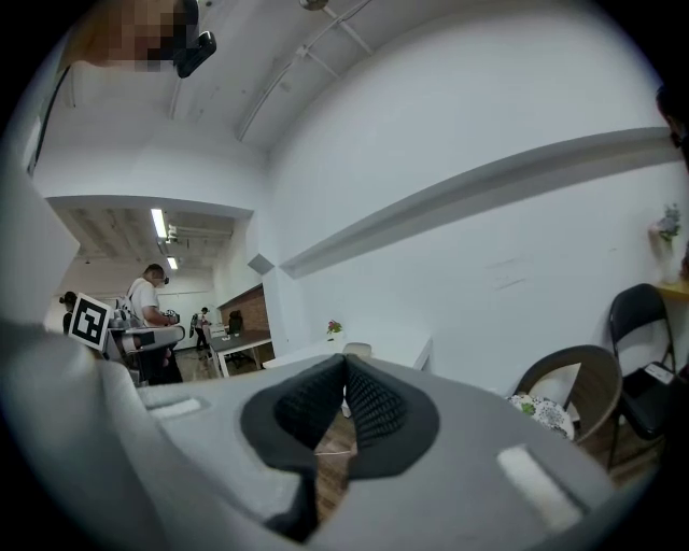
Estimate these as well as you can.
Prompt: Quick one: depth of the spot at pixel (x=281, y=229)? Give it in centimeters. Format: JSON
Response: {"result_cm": 156.0}

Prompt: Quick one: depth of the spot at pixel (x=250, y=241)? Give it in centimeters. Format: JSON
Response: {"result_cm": 168.8}

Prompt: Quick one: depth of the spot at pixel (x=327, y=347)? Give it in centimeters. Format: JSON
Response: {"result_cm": 107.8}

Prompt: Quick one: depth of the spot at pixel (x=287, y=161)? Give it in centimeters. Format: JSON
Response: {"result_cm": 151.9}

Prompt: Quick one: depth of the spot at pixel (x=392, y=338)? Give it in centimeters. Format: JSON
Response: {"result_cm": 97.0}

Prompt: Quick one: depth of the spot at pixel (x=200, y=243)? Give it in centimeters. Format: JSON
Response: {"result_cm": 383.9}

